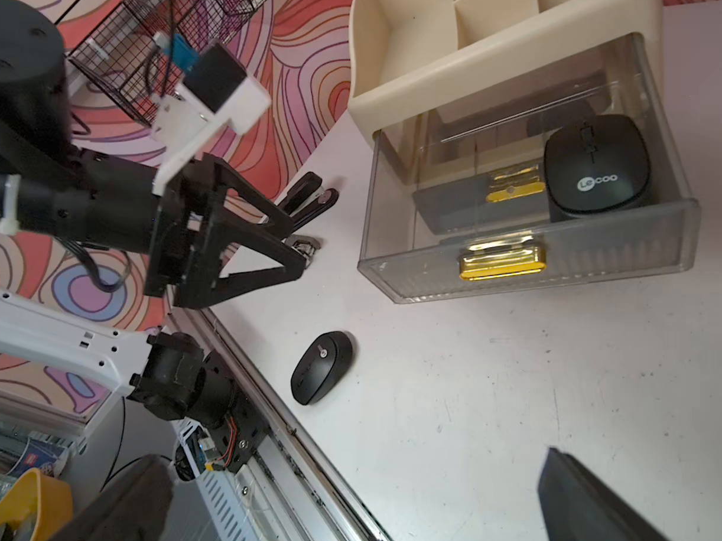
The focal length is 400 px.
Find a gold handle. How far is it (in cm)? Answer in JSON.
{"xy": [510, 261], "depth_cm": 24.7}
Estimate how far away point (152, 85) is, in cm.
64.1
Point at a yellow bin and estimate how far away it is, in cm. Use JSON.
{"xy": [38, 495], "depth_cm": 59.1}
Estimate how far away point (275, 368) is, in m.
0.568
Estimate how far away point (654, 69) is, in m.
0.269
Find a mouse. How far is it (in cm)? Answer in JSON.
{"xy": [325, 362], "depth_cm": 49.4}
